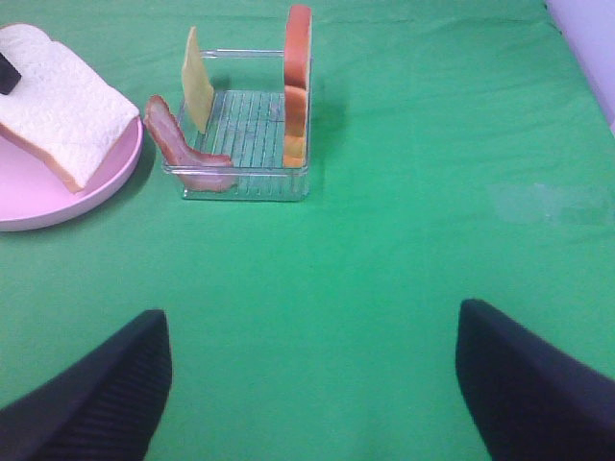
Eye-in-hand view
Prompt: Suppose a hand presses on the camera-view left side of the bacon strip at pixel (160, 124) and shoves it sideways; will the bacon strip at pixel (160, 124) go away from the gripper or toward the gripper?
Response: Toward the gripper

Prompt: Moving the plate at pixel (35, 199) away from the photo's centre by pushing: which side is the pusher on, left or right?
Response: Right

